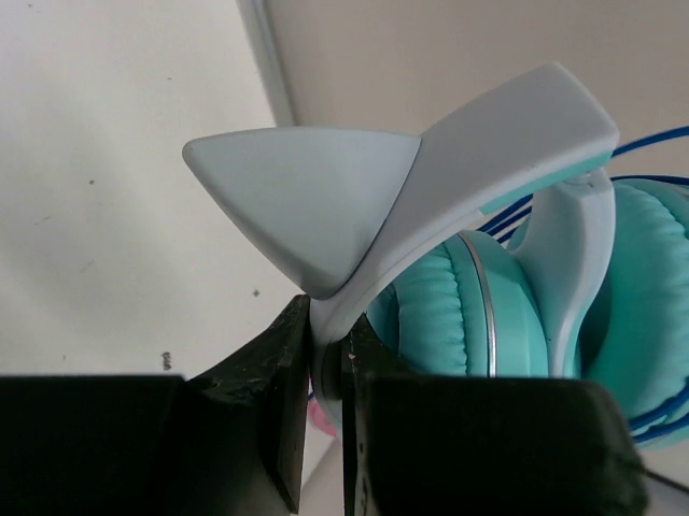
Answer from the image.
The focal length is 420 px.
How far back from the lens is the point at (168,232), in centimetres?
Roughly 51.0 centimetres
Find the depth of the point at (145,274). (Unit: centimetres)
Roughly 49.9 centimetres
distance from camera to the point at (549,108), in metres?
Roughly 0.077 metres
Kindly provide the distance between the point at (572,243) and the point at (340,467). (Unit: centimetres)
Roughly 100.9 centimetres
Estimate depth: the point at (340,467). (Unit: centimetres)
Roughly 97.8 centimetres
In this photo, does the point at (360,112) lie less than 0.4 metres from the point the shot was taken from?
No
